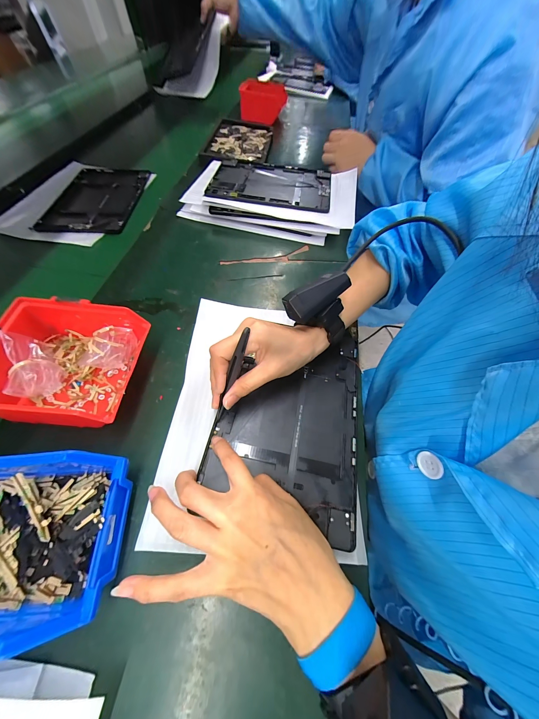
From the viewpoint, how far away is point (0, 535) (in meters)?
0.189

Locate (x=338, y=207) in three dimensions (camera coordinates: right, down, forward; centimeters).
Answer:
(12.7, -28.0, 44.8)

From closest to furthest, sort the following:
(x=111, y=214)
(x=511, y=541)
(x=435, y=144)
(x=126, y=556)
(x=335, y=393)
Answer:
(x=511, y=541), (x=126, y=556), (x=335, y=393), (x=435, y=144), (x=111, y=214)

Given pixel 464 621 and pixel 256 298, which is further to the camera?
pixel 256 298

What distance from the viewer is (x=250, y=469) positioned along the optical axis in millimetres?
246

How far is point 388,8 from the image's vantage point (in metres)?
0.497

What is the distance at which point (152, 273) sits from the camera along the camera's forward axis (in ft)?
1.275

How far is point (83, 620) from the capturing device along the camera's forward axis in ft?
0.520

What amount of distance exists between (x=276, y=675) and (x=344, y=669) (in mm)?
70

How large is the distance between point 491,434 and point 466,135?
49.5 cm

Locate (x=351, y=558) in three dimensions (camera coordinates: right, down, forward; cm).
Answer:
(7.2, 17.6, 21.4)

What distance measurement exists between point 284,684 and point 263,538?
0.108 metres

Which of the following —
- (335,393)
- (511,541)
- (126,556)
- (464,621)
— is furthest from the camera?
(335,393)

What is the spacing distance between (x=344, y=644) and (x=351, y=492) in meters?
0.107

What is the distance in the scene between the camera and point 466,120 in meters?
0.376

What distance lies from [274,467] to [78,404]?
0.740ft

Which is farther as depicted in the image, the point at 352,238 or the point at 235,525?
the point at 352,238

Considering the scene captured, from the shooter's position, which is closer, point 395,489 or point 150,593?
point 150,593

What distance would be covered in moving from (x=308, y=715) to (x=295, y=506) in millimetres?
131

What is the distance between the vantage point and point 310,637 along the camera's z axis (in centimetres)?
15.1

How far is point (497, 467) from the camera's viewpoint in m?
0.163

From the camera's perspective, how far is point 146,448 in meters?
0.250

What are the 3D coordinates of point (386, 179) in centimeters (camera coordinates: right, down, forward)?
(23.7, -36.6, 49.1)
